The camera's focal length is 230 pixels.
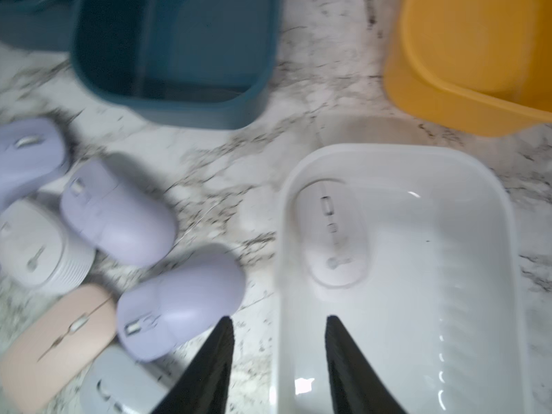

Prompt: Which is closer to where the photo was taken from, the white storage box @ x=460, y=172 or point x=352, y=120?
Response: The nearer one is the white storage box @ x=460, y=172.

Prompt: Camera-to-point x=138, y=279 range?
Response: Looks like 9.0 in.

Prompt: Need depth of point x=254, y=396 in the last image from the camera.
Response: 8.2 in, roughly.

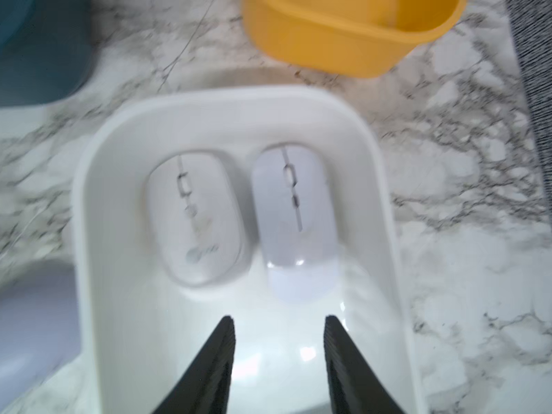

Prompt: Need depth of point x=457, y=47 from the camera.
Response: About 8.9 in from the camera.

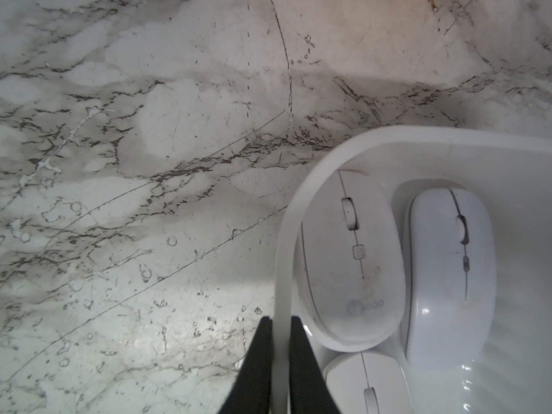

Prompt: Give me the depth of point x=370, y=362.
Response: That's 5.3 in.

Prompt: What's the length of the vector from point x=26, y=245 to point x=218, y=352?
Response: It's about 4.6 in.

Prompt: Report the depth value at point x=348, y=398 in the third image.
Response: Roughly 5.0 in.

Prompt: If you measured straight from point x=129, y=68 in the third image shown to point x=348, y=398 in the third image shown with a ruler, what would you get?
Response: It comes to 8.3 in.

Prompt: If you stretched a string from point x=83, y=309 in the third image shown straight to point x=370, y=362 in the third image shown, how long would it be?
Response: About 6.5 in apart.

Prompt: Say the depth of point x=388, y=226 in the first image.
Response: Point x=388, y=226 in the first image sits about 8.6 in away.

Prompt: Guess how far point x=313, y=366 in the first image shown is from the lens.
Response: It's 8.2 in away.

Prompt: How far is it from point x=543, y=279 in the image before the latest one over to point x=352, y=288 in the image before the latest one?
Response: The distance is about 7.9 in.

